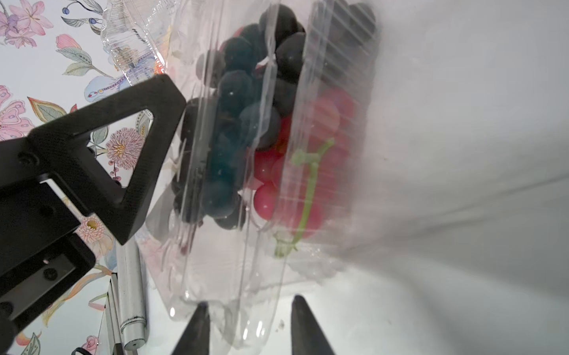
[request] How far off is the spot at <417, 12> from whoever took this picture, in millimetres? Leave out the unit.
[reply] 123
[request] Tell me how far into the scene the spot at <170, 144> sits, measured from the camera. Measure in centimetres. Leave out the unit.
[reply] 10.9
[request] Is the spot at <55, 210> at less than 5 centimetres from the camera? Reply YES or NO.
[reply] NO.
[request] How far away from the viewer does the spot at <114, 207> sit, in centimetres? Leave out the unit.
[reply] 11.7
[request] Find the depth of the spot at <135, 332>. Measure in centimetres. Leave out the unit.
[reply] 32.2
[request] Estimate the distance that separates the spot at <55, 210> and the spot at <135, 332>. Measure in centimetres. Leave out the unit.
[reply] 28.6
